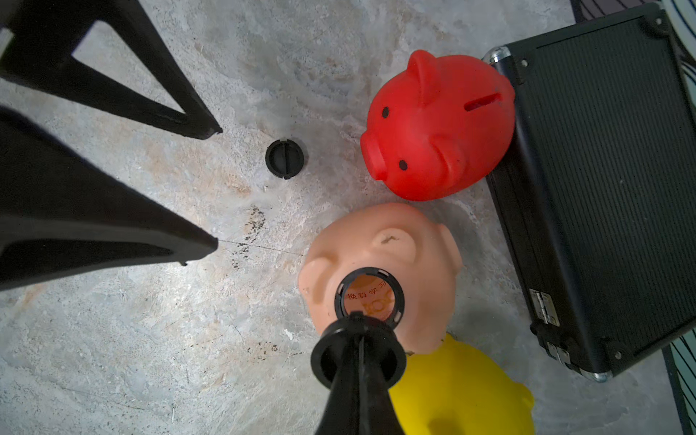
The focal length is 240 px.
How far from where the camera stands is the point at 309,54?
0.25 metres

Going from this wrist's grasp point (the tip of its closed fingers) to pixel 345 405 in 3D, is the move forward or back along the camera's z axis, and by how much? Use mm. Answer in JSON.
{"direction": "back", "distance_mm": 31}

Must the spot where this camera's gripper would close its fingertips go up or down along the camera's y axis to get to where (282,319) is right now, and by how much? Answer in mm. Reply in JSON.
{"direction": "down", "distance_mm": 45}

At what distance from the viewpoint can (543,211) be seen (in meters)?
0.22

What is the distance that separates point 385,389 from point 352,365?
0.01 m

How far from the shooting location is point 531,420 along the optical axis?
0.599 feet

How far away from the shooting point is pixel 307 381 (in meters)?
0.24

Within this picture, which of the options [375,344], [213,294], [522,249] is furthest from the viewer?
[522,249]

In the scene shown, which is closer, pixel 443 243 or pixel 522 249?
pixel 443 243

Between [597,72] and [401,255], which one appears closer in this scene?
[401,255]

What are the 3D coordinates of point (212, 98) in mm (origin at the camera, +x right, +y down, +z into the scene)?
(-134, -103, 232)

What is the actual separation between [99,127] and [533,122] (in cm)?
38.6

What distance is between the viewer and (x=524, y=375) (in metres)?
0.28

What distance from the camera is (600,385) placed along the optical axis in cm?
29.3

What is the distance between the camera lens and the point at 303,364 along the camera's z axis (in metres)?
0.24

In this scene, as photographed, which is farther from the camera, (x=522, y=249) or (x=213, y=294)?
(x=522, y=249)

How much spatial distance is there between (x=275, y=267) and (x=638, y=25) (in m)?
0.42

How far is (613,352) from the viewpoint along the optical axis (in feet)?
0.72

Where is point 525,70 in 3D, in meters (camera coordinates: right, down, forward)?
(0.150, -0.118, 0.214)

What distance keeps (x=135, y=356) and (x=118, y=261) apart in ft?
0.63

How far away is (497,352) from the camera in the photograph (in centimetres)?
27.0

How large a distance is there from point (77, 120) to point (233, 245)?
0.17 m

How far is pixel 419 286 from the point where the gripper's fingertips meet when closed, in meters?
0.07

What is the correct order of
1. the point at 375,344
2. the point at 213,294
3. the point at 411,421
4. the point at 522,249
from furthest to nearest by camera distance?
the point at 522,249, the point at 213,294, the point at 411,421, the point at 375,344

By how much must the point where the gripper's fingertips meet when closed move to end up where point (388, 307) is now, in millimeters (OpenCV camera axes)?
(22, 6, 64)

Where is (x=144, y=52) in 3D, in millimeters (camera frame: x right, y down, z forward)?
(-98, -71, 114)
